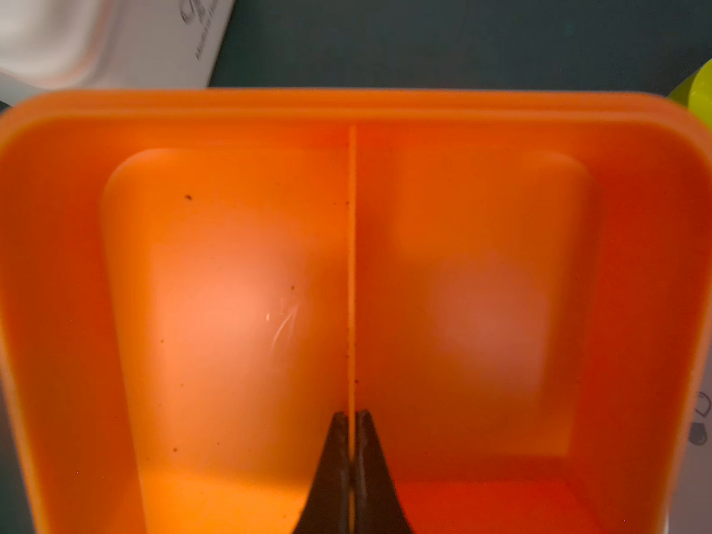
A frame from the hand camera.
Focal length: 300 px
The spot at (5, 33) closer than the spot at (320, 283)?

No

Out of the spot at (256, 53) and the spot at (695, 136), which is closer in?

The spot at (695, 136)

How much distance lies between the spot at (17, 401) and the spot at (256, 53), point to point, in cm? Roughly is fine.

32 centimetres

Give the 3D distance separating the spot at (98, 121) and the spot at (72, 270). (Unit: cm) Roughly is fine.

4 centimetres

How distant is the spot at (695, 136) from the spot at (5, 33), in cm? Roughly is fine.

26 centimetres

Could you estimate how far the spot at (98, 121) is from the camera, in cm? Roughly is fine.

7 centimetres

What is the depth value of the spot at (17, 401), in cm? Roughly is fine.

7 centimetres

